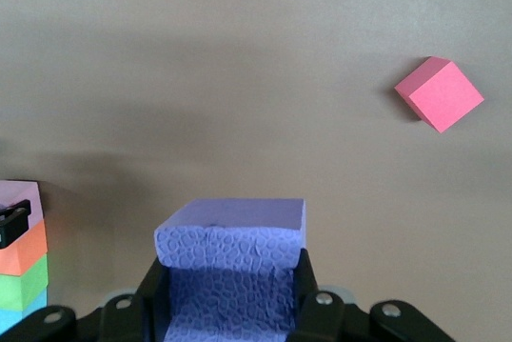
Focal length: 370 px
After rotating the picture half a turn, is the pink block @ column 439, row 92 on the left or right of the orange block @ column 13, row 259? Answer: left
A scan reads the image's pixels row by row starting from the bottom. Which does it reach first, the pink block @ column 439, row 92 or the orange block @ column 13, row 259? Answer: the orange block
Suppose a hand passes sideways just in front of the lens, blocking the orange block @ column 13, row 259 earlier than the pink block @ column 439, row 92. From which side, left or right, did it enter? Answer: left
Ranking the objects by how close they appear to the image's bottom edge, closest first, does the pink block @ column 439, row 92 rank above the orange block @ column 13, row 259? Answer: no
